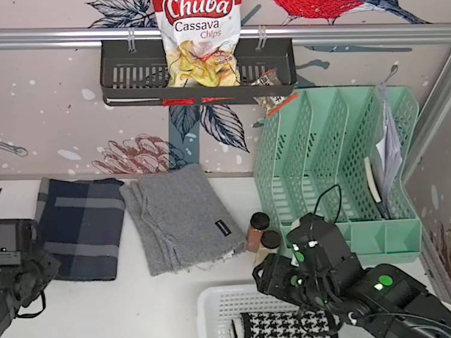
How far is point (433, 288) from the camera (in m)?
1.021
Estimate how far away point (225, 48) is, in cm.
88.3
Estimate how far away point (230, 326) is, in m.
0.899
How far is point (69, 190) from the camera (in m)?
1.181
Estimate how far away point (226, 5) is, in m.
0.831
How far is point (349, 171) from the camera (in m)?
1.176
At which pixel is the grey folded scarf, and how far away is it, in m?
(179, 218), 1.088 m
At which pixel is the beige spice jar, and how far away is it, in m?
(269, 243), 0.970 m
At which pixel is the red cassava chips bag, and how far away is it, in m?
(197, 6), 0.818 m
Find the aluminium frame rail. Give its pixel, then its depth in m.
(97, 39), 0.927 m
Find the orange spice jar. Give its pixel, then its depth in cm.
(259, 222), 100.7 cm
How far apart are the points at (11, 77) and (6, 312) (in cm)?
68.2
